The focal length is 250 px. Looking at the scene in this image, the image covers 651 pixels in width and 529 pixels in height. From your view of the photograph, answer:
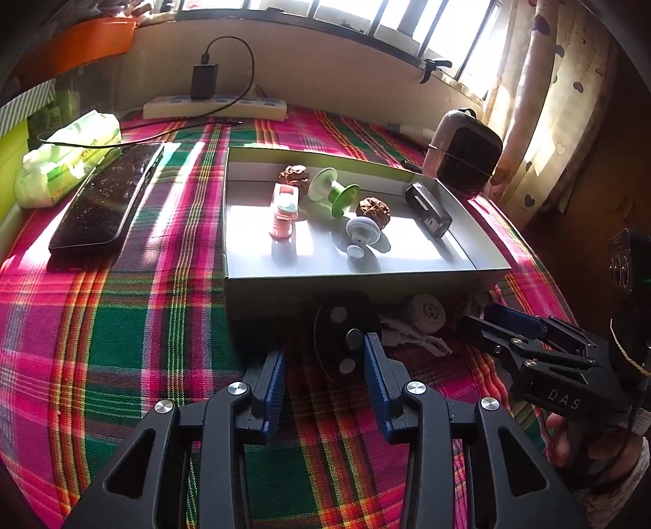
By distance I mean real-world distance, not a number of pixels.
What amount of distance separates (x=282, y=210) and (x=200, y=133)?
231mm

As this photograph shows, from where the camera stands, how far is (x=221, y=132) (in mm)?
284

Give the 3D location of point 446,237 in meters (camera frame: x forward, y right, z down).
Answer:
(0.254, 0.134, -0.043)

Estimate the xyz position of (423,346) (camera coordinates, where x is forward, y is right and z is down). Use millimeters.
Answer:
(145, 62, 44)

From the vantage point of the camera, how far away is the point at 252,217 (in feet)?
0.60

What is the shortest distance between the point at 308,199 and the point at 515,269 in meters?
0.30

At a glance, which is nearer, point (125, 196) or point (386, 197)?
point (125, 196)

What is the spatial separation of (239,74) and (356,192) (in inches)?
17.17

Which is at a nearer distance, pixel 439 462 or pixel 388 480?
pixel 439 462

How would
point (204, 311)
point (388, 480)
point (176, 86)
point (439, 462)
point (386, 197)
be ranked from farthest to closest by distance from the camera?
point (176, 86) → point (386, 197) → point (204, 311) → point (388, 480) → point (439, 462)

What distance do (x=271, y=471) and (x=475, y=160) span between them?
426 millimetres

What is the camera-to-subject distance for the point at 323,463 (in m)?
0.10

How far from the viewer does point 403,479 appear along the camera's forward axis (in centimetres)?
9.6

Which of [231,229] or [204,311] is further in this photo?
[231,229]

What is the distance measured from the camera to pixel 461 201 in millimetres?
367

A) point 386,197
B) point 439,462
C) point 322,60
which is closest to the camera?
point 439,462

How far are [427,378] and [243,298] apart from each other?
0.12 m

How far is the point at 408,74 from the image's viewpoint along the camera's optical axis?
0.44 metres

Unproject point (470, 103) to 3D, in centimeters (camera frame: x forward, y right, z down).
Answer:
(51.1, 42.3, -50.4)

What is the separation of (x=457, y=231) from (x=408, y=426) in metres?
0.25

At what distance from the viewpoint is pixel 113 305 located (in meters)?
0.11

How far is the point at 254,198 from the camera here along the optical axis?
0.650ft

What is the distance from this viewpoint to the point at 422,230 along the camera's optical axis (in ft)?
0.80
